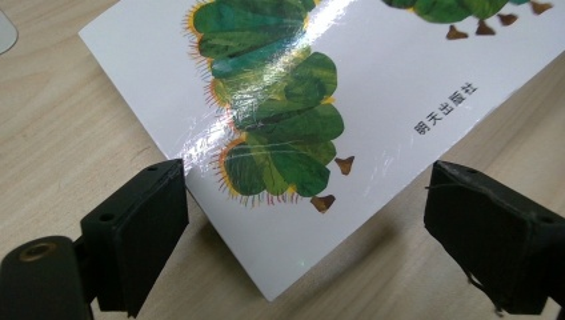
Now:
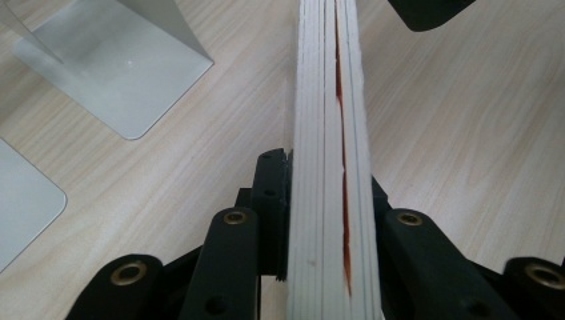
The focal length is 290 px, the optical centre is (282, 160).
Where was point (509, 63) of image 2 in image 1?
out of view
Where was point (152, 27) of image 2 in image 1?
out of view
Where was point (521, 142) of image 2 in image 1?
out of view
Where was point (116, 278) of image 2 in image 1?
on the gripper
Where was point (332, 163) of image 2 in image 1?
out of view
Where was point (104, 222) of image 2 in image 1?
[58, 73]
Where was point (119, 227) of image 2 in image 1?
[76, 83]
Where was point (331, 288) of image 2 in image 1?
out of view
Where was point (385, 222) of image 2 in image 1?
on the gripper
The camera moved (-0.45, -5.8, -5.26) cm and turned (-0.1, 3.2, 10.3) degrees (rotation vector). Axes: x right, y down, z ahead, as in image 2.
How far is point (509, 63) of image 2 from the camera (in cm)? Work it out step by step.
Match in image 1: out of view, so can't triangulate
Estimated depth ≈ 22.9 cm
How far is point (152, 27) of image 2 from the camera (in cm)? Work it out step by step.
Match in image 1: out of view, so can't triangulate
Estimated depth ≈ 23.1 cm
